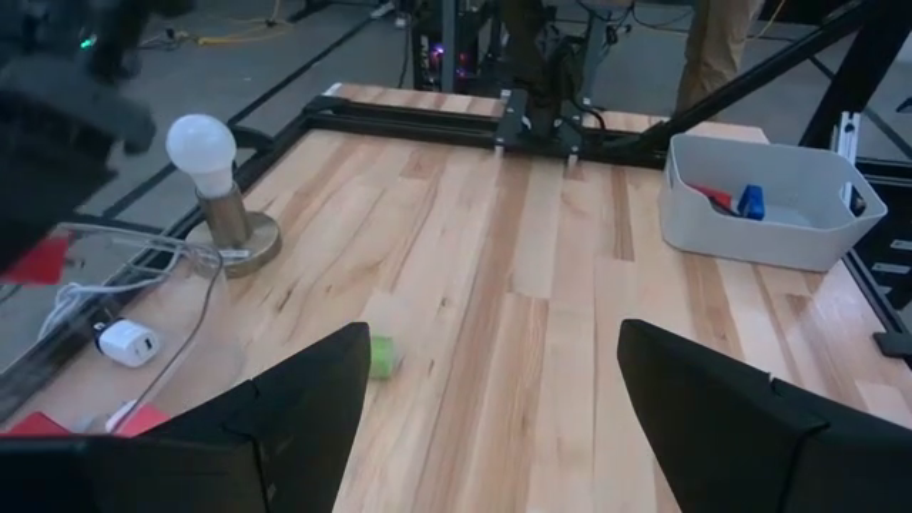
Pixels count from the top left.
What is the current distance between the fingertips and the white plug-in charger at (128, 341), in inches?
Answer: The Euclidean distance from the gripper fingertips to the white plug-in charger at (128, 341) is 16 in.
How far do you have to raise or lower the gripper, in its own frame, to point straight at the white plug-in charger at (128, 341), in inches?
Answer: The TCP, moving up or down in the gripper's own frame to center on the white plug-in charger at (128, 341), needs to go 5 in down.
